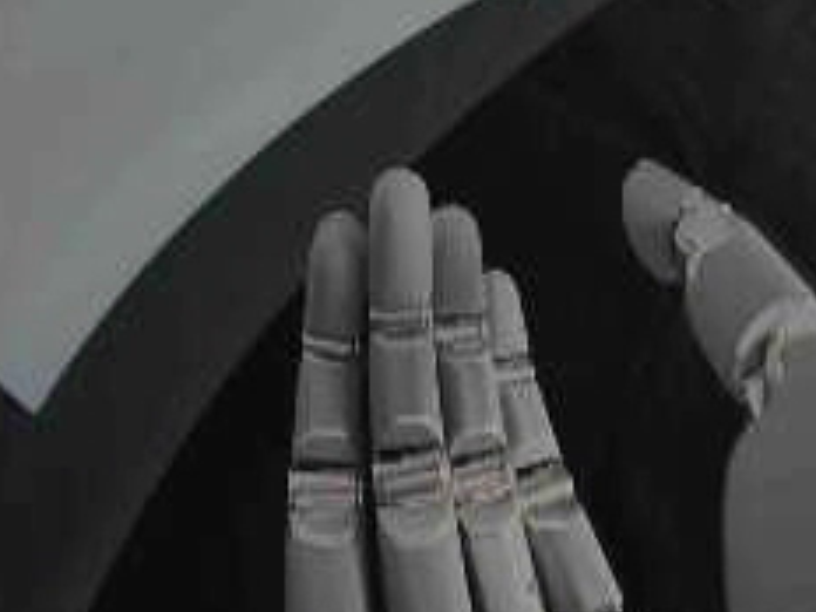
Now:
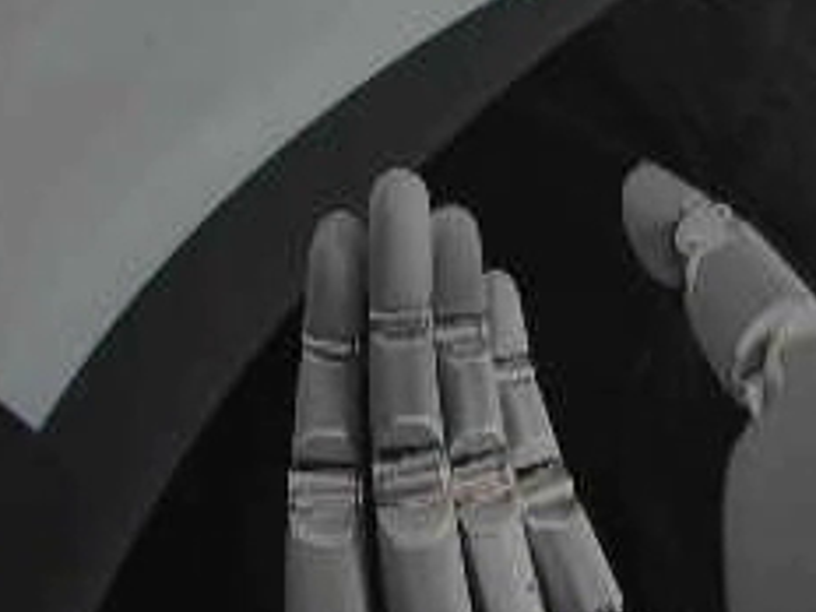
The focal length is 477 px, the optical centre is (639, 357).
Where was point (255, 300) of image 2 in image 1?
[251, 293]
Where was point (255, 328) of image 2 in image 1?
[251, 321]
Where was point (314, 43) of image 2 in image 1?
[312, 32]
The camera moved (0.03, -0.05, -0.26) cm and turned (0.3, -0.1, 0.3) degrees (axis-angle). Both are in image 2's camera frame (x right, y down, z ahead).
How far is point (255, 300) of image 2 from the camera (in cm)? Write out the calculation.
Same point in image 1: (251, 293)
Lens distortion: too large to triangulate
Depth by eye: about 19.7 cm
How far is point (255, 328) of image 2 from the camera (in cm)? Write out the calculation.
Same point in image 1: (251, 321)
Lens distortion: too large to triangulate
Depth by eye: about 20.8 cm
